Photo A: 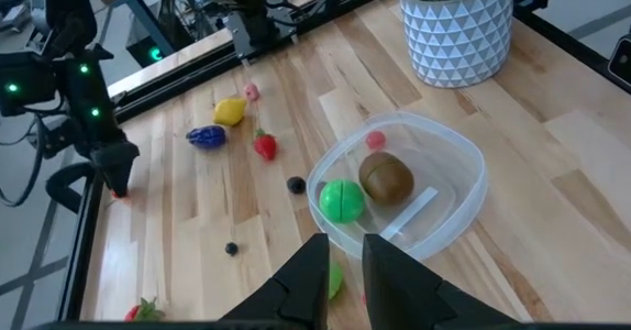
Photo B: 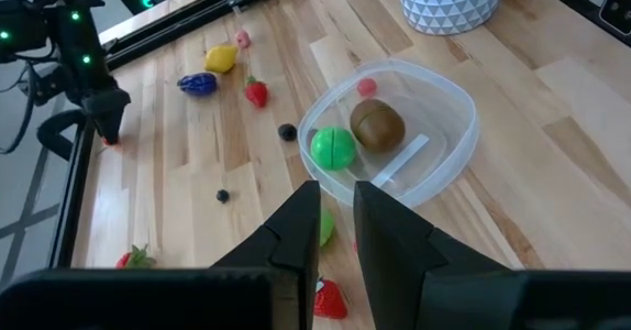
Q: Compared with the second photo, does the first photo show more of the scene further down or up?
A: up
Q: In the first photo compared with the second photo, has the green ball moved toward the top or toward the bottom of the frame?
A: toward the bottom
